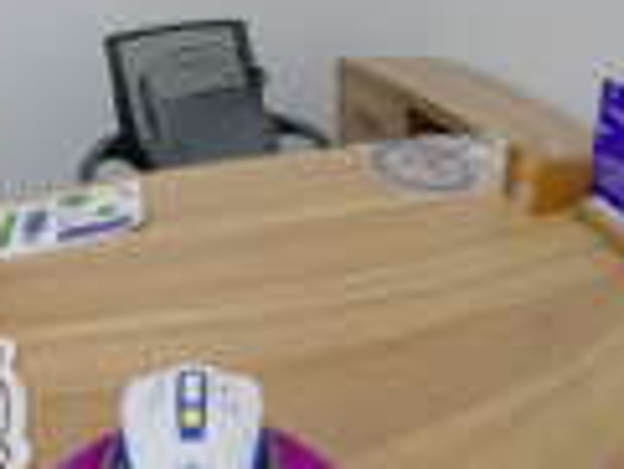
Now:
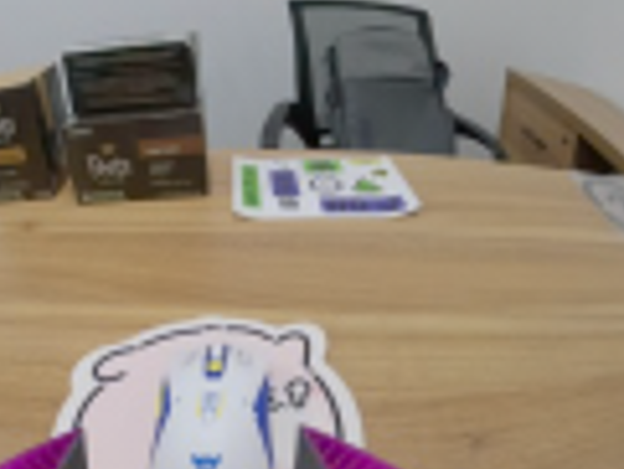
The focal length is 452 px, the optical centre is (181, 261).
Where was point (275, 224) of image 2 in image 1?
[14, 260]
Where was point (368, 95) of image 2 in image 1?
[182, 114]
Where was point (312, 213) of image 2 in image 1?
[47, 245]
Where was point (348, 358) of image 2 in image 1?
[30, 363]
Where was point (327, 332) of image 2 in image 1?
[18, 344]
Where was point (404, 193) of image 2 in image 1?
[135, 210]
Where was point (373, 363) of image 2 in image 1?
[52, 366]
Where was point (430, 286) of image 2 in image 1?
[128, 292]
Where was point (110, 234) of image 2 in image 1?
out of view
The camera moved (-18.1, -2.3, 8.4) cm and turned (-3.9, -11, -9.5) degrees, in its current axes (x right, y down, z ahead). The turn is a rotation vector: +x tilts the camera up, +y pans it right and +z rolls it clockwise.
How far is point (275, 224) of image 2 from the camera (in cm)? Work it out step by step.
In image 1: (14, 260)
Lens distortion: too large to triangulate
Depth ≈ 44.0 cm
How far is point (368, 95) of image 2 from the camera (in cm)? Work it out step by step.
In image 1: (182, 114)
Lens distortion: too large to triangulate
Depth ≈ 98.8 cm
